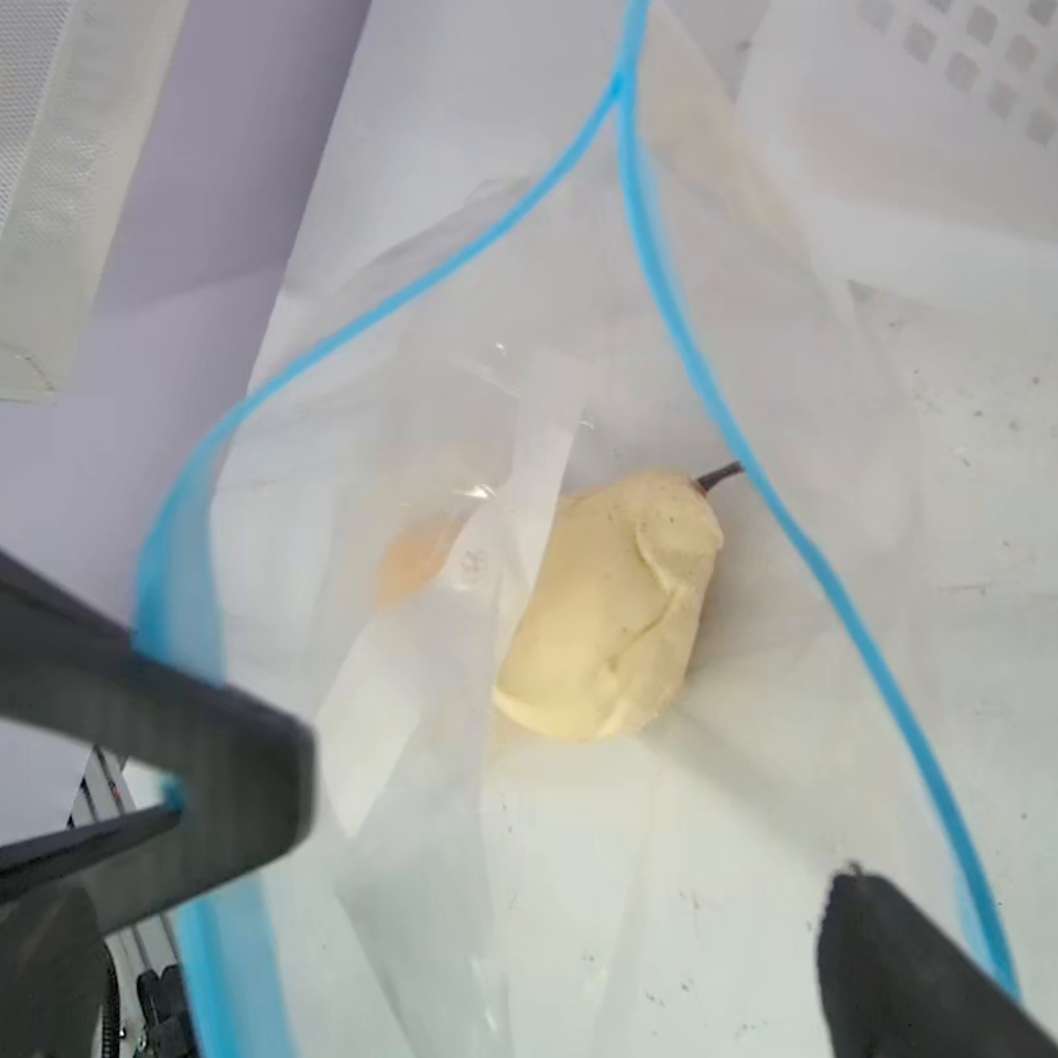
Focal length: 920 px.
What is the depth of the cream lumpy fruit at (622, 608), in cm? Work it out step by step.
True span ≈ 5.1 cm
Edge pixels: (536, 577), (697, 636)
Span in the image = √((697 - 536)² + (636 - 577)²) = 171 px
Depth = focal length × true span / span in the image = 920 × 5.1 / 171 = 27.4 cm
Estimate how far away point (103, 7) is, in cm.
42.3
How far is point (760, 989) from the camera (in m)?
0.255
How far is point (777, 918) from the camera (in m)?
0.257
